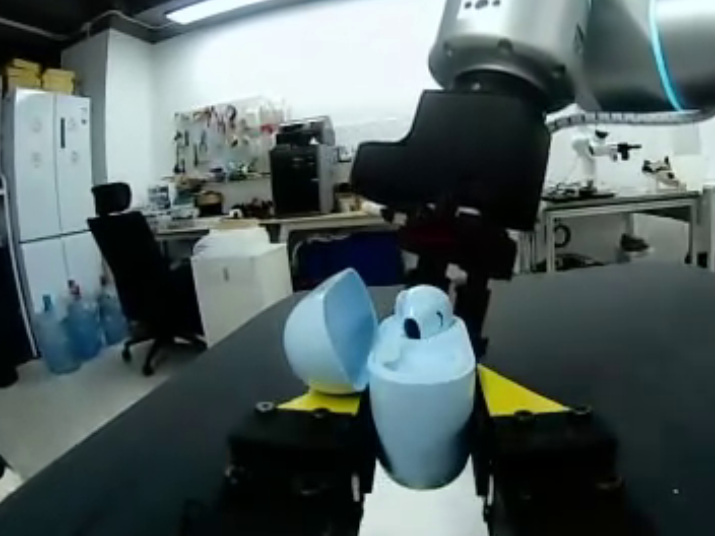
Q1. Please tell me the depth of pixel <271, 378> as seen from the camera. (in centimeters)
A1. 41.0 centimeters

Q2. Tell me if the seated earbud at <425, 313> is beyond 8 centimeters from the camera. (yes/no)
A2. yes

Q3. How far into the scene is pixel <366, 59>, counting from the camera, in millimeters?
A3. 2991 millimeters

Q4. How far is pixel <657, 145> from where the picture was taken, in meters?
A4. 2.434 meters

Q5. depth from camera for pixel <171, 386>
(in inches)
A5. 15.6 inches

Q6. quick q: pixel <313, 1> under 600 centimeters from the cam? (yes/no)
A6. yes

